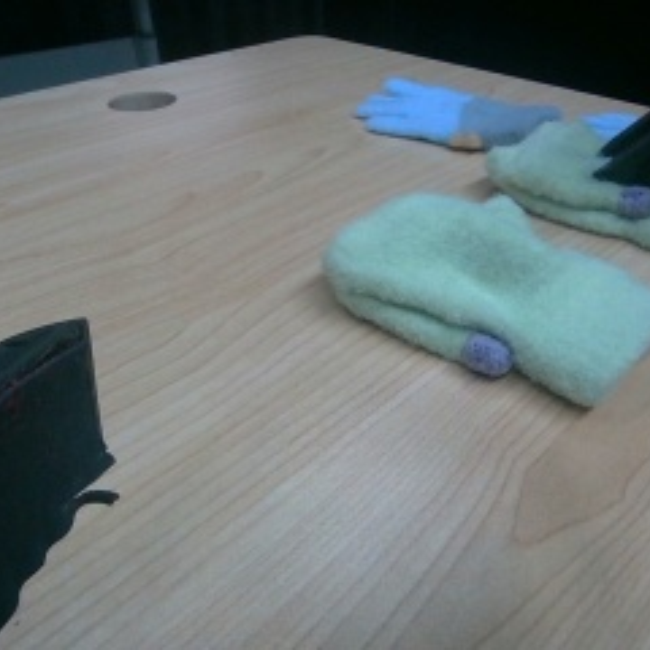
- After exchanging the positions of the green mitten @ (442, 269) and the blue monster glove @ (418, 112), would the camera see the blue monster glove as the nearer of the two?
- yes
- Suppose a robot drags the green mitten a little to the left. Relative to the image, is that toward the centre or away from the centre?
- toward the centre
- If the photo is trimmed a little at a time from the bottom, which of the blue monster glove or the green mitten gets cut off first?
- the green mitten
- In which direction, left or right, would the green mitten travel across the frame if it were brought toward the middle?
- left
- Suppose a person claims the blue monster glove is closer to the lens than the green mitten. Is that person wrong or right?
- wrong
